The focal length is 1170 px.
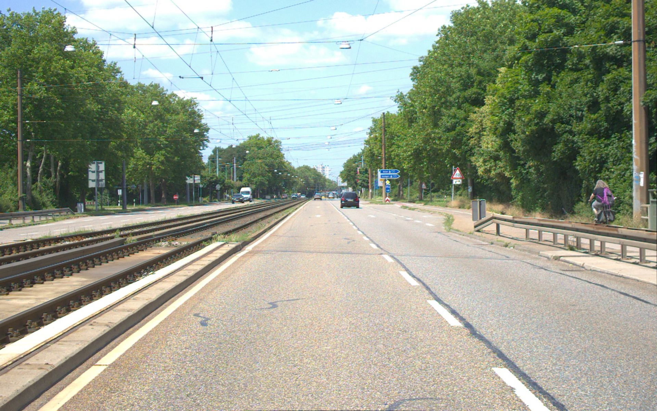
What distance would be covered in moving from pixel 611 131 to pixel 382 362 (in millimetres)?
33511

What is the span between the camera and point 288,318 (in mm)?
13260

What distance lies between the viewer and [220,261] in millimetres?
21599

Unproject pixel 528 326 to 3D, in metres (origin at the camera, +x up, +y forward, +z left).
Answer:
(-1.35, 12.82, -2.21)

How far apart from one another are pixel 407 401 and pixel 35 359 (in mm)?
3040

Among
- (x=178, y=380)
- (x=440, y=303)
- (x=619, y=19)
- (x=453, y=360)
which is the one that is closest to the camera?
(x=178, y=380)

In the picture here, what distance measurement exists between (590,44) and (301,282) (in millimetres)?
29553

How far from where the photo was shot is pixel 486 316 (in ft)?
44.7

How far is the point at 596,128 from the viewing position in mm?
41809

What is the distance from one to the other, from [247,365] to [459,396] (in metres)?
2.08

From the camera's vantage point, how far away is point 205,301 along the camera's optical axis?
1510 centimetres

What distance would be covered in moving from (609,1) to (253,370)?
39.2m

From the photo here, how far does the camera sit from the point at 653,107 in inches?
1407

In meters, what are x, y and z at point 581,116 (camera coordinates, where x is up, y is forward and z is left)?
(3.18, 44.56, -9.70)

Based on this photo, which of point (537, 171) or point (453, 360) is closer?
point (453, 360)

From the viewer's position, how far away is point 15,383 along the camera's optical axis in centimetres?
808

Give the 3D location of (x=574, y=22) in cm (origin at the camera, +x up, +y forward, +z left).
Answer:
(774, 5120, -1082)

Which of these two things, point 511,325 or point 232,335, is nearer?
point 232,335

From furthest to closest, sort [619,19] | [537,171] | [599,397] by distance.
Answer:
[537,171]
[619,19]
[599,397]

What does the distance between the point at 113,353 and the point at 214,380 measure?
1610 millimetres

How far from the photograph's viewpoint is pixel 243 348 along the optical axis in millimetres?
10851

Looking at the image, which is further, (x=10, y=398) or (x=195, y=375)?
(x=195, y=375)

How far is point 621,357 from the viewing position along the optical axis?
10.4 m
